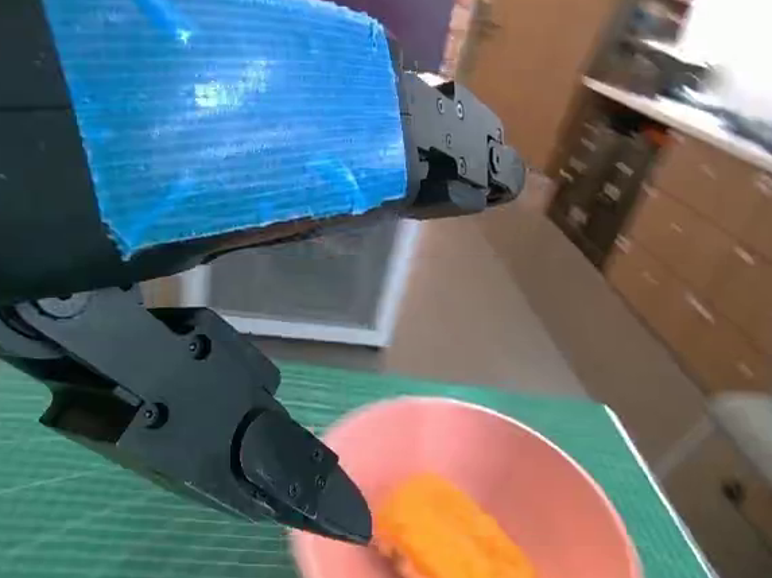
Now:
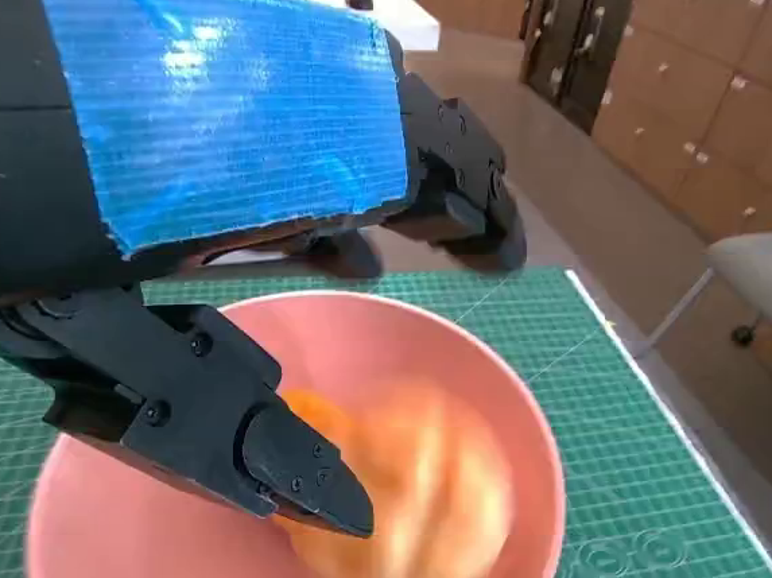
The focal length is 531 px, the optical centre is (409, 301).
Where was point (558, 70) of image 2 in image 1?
[580, 210]
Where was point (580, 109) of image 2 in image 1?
[596, 249]
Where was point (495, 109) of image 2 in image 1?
[518, 235]
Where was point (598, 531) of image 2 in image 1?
out of view
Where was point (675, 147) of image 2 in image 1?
[684, 302]
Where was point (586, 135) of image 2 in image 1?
[601, 274]
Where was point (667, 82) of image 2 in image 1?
[680, 242]
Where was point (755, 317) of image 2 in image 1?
[748, 475]
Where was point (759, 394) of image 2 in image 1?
[747, 553]
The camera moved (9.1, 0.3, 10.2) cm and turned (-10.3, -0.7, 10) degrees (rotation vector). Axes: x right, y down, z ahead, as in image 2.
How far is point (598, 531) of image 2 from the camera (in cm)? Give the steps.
Same point in image 1: out of view, so can't triangulate
Estimated depth: about 29.8 cm
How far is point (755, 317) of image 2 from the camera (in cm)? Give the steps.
Same point in image 1: (748, 475)
Lens distortion: small
Without the rotation = (748, 475) rotated by (10.3, 0.7, -10) degrees = (763, 316)
Parallax in x = 763 - 755 = 8 px, too small to triangulate
Estimated depth: about 176.3 cm
